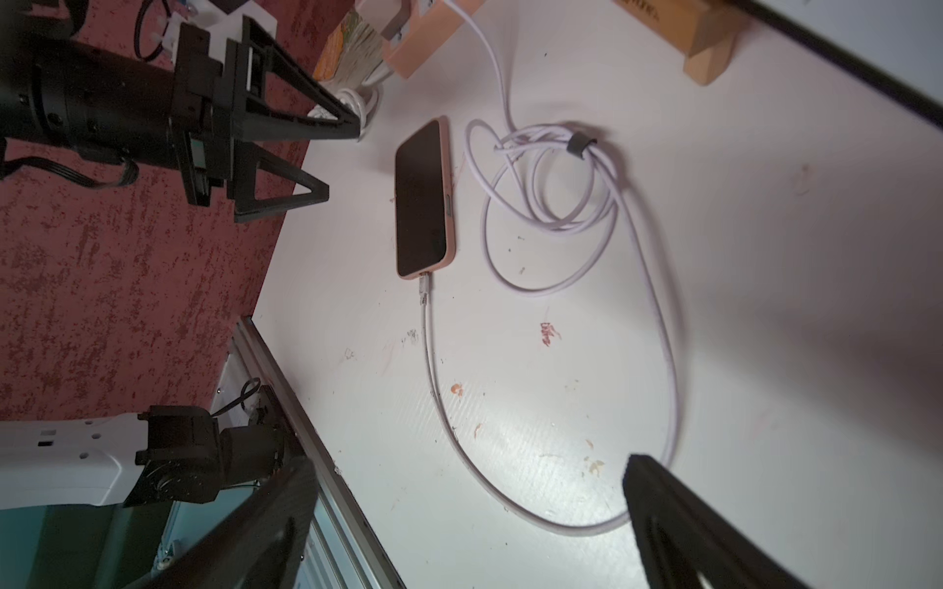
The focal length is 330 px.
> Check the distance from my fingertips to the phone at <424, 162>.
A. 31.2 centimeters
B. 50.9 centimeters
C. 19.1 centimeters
A
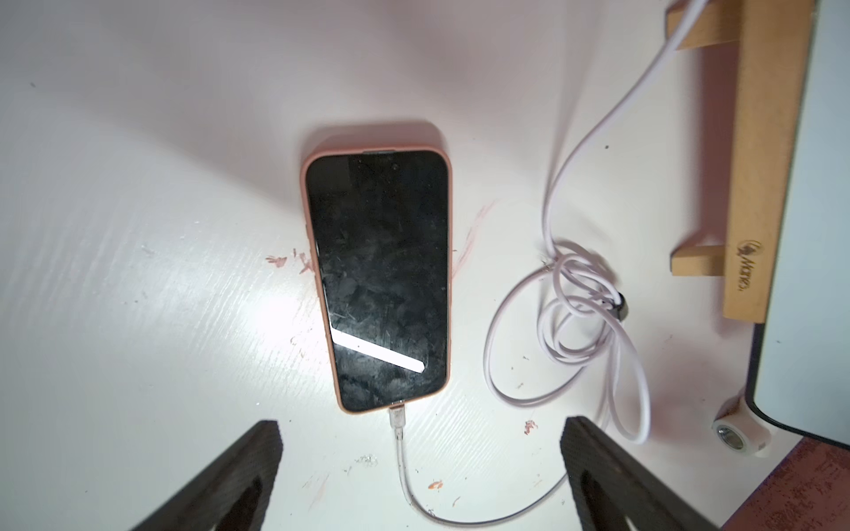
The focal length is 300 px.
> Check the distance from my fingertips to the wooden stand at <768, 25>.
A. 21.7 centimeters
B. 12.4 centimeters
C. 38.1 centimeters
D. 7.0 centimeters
A
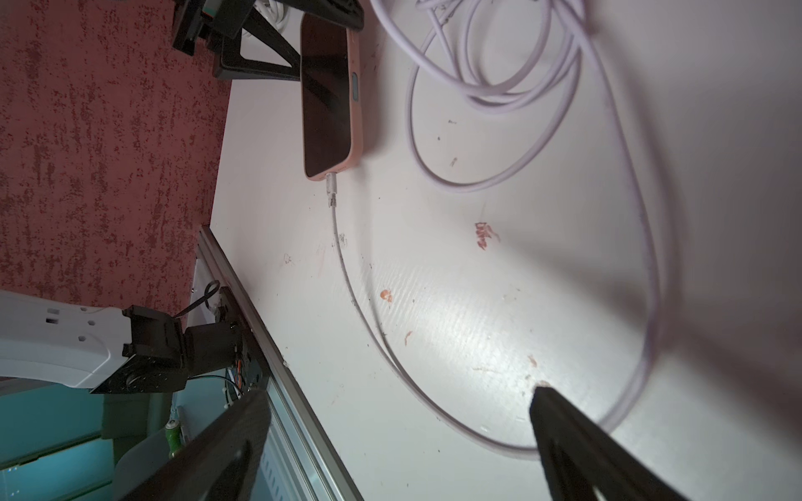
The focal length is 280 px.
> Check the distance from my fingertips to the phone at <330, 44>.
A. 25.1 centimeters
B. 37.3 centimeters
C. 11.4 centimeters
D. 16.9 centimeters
A
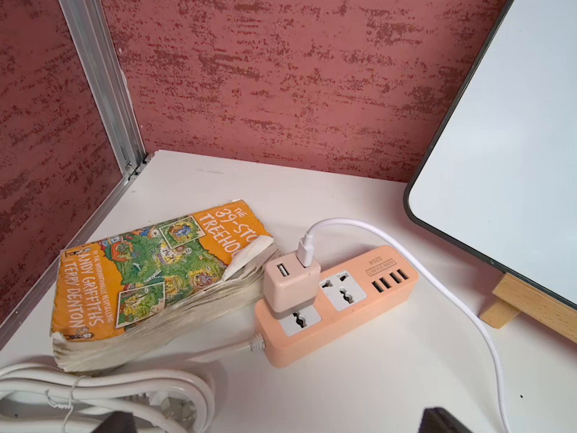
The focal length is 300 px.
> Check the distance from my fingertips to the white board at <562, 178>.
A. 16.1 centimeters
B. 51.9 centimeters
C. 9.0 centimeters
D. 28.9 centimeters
D
